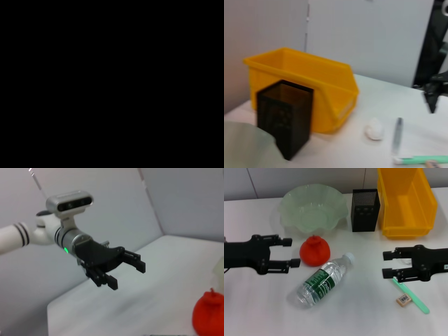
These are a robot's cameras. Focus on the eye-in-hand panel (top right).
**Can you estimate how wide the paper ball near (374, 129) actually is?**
0.040 metres

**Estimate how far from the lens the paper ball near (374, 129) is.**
0.510 metres

